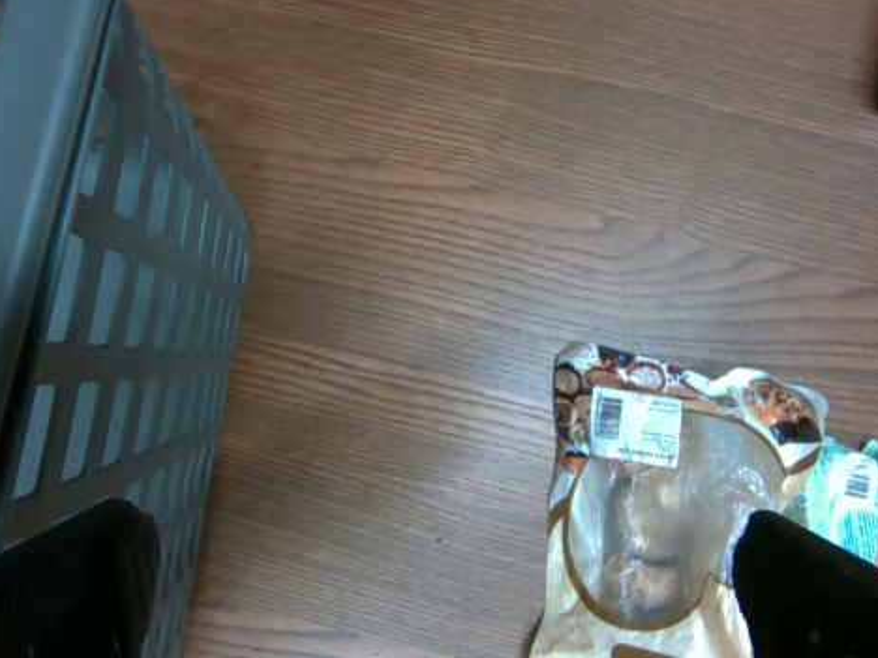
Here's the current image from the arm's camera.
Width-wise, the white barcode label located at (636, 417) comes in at 5 centimetres.
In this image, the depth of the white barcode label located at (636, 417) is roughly 34 centimetres.
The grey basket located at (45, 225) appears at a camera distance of 10 centimetres.
